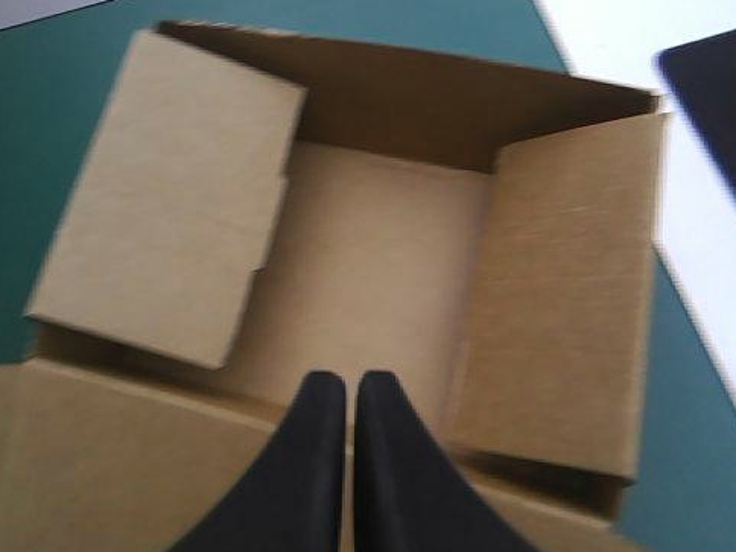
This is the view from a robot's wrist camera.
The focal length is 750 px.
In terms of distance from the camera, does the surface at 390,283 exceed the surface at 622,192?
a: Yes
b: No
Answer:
a: Yes
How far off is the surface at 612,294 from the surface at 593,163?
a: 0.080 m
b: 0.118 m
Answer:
a: 0.080 m
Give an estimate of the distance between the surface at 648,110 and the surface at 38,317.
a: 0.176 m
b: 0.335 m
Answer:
b: 0.335 m
